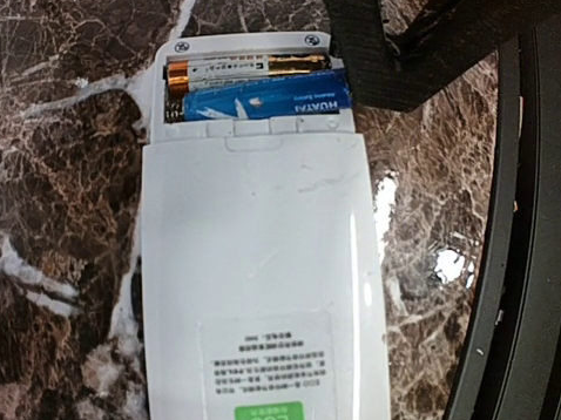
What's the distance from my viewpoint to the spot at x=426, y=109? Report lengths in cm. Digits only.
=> 12.3
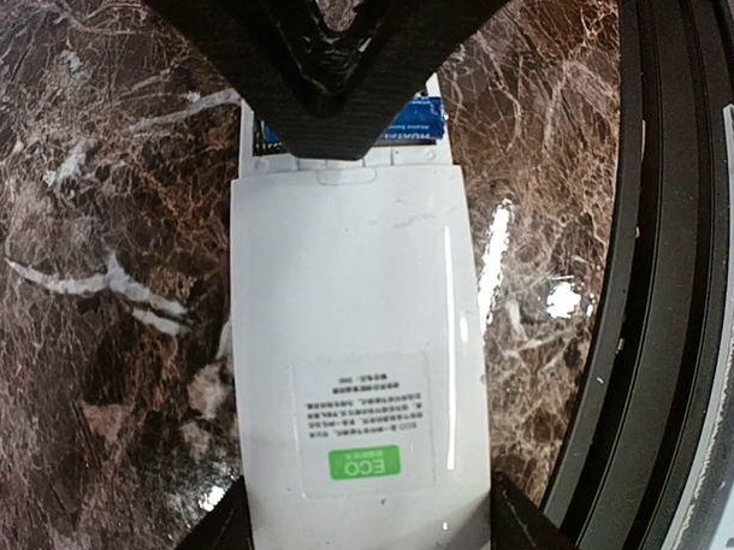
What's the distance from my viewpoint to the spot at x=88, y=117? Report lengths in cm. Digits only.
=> 10.8
